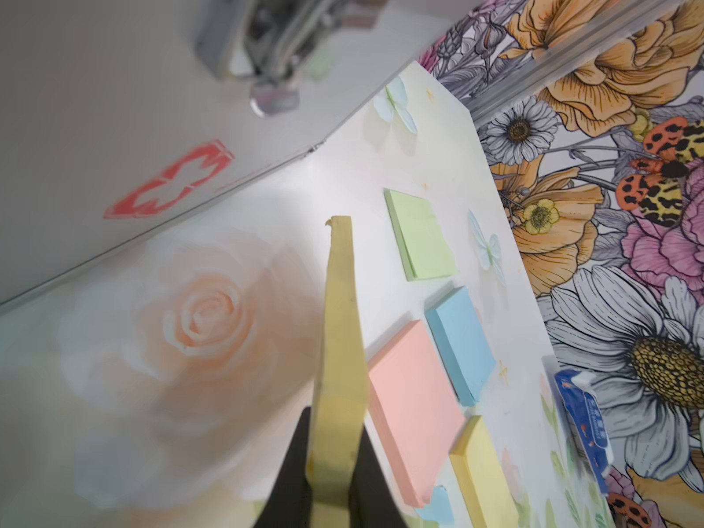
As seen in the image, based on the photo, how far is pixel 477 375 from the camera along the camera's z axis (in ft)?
0.881

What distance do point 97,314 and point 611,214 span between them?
0.696 m

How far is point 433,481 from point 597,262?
535 mm

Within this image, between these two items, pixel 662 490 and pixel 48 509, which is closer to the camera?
pixel 48 509

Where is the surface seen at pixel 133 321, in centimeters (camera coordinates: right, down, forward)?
(-8.0, 2.0, 10.3)

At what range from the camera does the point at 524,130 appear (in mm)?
615

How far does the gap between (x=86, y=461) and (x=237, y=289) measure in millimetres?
73

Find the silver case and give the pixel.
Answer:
(56, 114)

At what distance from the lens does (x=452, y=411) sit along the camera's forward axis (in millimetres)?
234

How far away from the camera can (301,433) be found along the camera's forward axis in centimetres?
8.1

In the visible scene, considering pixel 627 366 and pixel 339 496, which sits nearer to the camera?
pixel 339 496

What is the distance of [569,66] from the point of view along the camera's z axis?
0.558 m

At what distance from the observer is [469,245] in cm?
38.6

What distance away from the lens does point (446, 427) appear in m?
0.224

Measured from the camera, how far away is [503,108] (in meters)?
0.633

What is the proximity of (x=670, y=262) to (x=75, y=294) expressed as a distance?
0.711 meters

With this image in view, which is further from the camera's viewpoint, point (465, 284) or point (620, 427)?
point (620, 427)

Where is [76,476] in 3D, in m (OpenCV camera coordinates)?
(-0.081, 0.059, 0.083)
